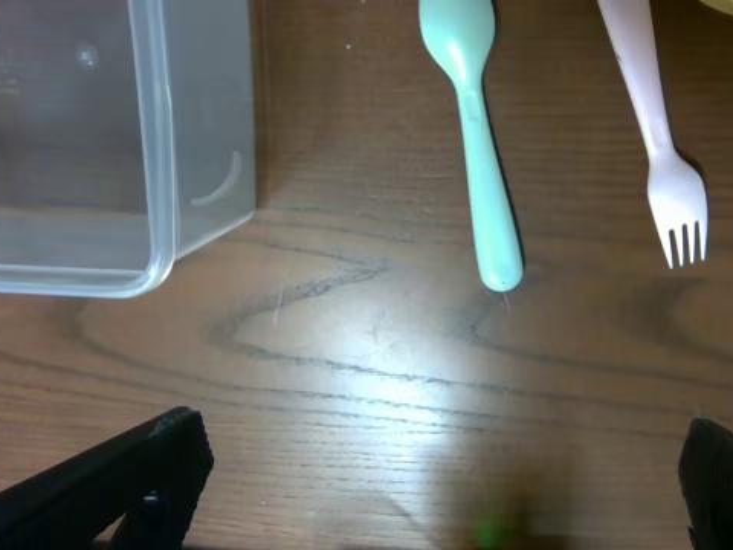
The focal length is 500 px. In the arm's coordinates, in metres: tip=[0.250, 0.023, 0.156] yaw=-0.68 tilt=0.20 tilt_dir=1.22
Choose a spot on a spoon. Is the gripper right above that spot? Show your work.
Spoon: at (497, 252)
Where the gripper would land: (460, 264)
Gap right in the image: about 0.018 m
Gap up in the image: about 0.008 m
Image right, in the arm's axes = (cos(yaw), sin(yaw)) = (cos(-0.68), sin(-0.68)) = (0.778, -0.629)
Image up, in the arm's axes = (-sin(yaw), cos(yaw)) = (0.629, 0.778)
Move = gap right * image right + gap up * image up = 0.018 * (0.778, -0.629) + 0.008 * (0.629, 0.778) = (0.019, -0.005) m
Target = tip + move = (0.250, 0.023) + (0.019, -0.005) = (0.269, 0.018) m
Distance to move = sqrt(0.019^2 + (-0.005)^2) = 0.01965 m
Lined up (within 0.02 m)? 0.01965 < 0.02, so yes
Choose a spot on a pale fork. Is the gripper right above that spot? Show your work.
Pale fork: at (677, 190)
Where the gripper would land: (460, 264)
Gap right in the image: about 0.102 m
Gap up in the image: about 0.041 m
Image right, in the arm's axes = (cos(yaw), sin(yaw)) = (cos(-0.68), sin(-0.68)) = (0.778, -0.629)
Image up, in the arm's axes = (-sin(yaw), cos(yaw)) = (0.629, 0.778)
Move = gap right * image right + gap up * image up = 0.102 * (0.778, -0.629) + 0.041 * (0.629, 0.778) = (0.105, -0.032) m
Target = tip + move = (0.250, 0.023) + (0.105, -0.032) = (0.355, -0.009) m
Distance to move = sqrt(0.105^2 + (-0.032)^2) = 0.110 m
Lined up (within 0.02 m)? 0.110 >= 0.02, so no
